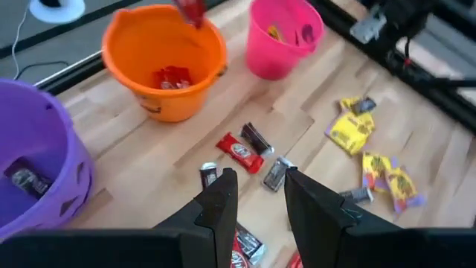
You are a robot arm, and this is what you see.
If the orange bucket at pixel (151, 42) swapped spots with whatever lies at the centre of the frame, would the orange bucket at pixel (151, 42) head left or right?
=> Right.
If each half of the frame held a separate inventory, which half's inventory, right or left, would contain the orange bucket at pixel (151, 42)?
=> Left.
